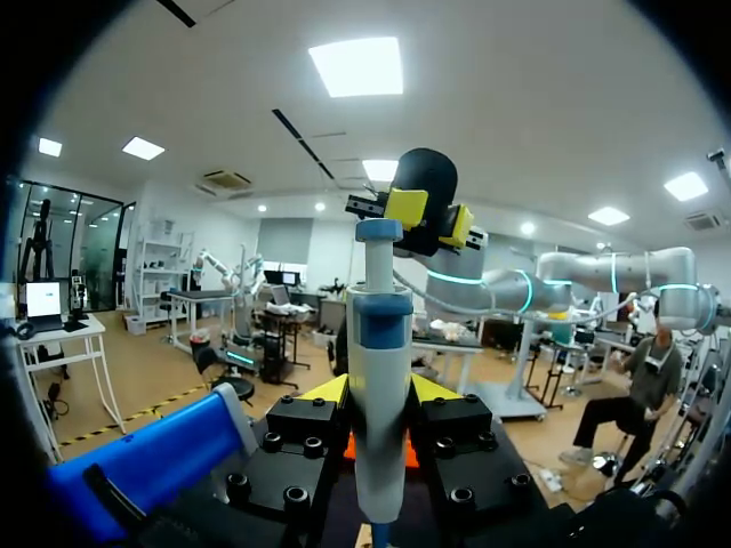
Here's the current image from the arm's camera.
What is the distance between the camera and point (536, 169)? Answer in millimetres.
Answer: 2165 millimetres
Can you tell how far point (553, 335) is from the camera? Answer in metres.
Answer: 2.136 metres
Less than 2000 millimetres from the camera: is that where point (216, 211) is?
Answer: nope
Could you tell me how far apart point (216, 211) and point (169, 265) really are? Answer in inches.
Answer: 65.5 inches
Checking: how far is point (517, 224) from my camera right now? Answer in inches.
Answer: 162.7 inches
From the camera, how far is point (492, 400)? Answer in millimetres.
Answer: 2052 millimetres
